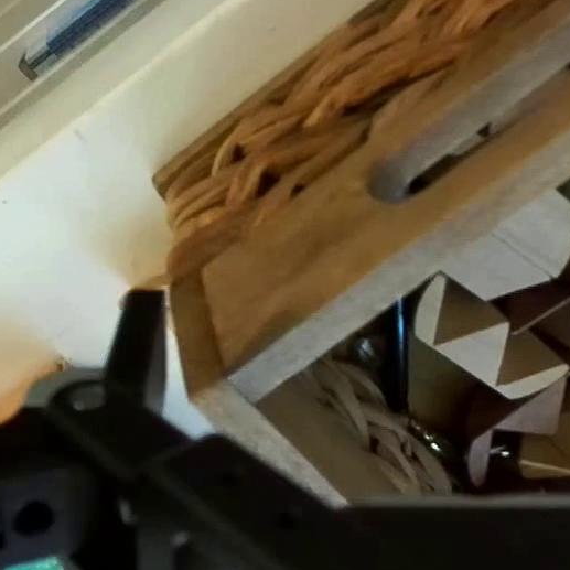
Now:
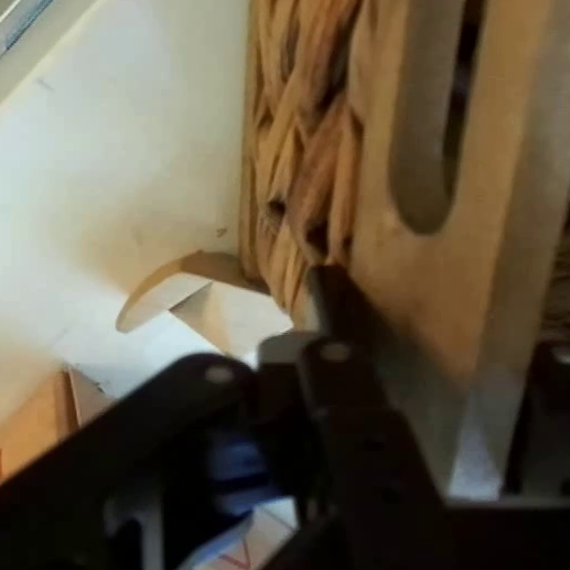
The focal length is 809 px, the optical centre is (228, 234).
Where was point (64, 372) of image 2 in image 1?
[58, 363]
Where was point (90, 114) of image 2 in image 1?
[112, 162]
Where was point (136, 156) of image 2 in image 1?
[143, 200]
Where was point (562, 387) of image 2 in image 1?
on the gripper
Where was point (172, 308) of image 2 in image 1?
hidden
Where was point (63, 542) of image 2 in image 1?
on the gripper
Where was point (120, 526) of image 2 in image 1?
on the gripper
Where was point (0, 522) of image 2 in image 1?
on the gripper
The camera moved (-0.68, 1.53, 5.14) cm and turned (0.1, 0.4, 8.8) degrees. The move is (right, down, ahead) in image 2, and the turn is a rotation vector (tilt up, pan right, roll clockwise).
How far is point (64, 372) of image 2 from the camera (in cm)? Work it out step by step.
Same point in image 1: (58, 363)
Lens distortion: small
With the camera's turn undone = (58, 363) rotated by (-0.1, -0.4, -8.8) degrees = (74, 390)
Parallax in y = 390 - 372 = 18 px
Pixels from centre = 390 - 234 = 156 px
Depth = (focal length × move down - pixels from centre × move ahead) / parallax = (809 × 1.53 - 156 × 5.14) / 18 = (1237.77 - 801.84) / 18 = 435.93 / 18 = 24.2 cm
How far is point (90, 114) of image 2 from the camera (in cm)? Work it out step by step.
Same point in image 1: (112, 162)
Lens distortion: small
With the camera's turn undone = (112, 162) rotated by (-0.1, -0.4, -8.8) degrees = (97, 182)
Parallax in y = 182 - 114 = 68 px
Pixels from centre = 182 - 234 = -52 px
Depth = (focal length × move down - pixels from centre × move ahead) / parallax = (809 × 1.53 - (-52) × 5.14) / 68 = (1237.77 - (-267.28)) / 68 = 1505.05 / 68 = 22.1 cm
